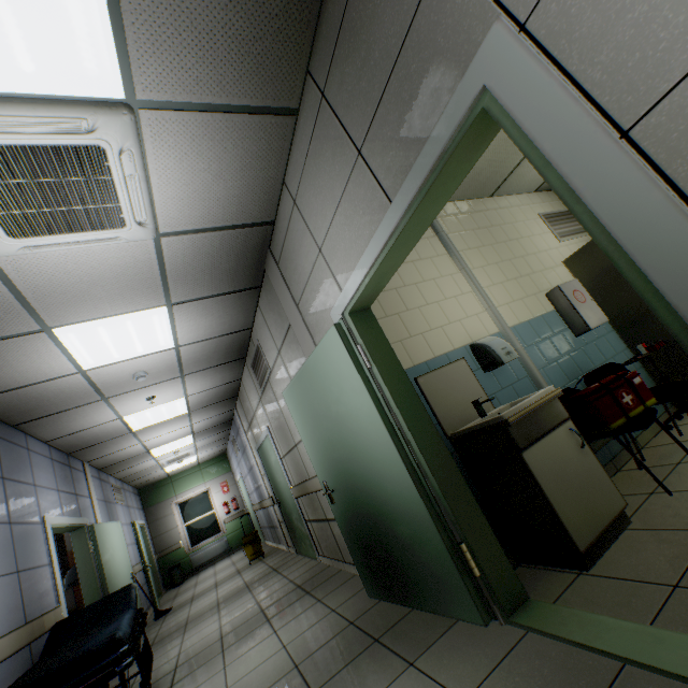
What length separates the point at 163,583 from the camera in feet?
35.9

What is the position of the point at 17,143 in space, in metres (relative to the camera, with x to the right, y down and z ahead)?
(-1.63, -1.00, 1.72)

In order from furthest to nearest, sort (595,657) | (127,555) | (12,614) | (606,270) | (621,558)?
(127,555), (606,270), (12,614), (621,558), (595,657)

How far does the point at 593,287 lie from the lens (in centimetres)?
416

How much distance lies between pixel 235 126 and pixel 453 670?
335 centimetres

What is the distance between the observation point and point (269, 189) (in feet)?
9.07

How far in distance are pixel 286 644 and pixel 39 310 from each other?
3.53 metres

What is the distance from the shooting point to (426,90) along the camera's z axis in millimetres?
1440

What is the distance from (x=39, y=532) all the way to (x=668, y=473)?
6.45m

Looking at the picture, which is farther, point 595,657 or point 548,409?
point 548,409

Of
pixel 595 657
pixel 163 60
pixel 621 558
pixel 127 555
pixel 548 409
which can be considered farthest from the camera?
pixel 127 555

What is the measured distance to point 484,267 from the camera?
152 inches

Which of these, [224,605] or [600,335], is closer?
[600,335]

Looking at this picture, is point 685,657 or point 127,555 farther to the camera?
point 127,555

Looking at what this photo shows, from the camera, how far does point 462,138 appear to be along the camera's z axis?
4.44 feet

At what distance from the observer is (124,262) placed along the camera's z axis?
2.76 metres

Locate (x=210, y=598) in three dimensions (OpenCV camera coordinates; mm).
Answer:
(-2529, 4804, 6500)

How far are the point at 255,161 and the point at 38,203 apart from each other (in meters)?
1.34

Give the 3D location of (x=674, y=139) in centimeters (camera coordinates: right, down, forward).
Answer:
(84, -52, 87)

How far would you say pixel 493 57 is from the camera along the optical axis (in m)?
1.15

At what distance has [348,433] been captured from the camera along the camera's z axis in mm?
2678

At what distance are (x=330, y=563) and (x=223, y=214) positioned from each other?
4.55m

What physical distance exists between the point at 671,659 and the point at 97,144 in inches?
136
